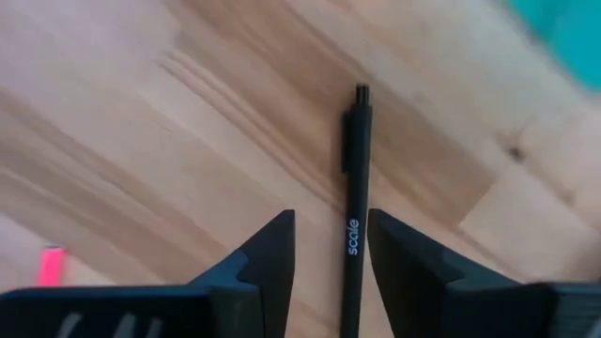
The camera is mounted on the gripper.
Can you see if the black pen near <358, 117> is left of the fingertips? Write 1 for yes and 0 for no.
0
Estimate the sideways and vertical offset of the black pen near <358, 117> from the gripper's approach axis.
right by 14 mm, up by 27 mm
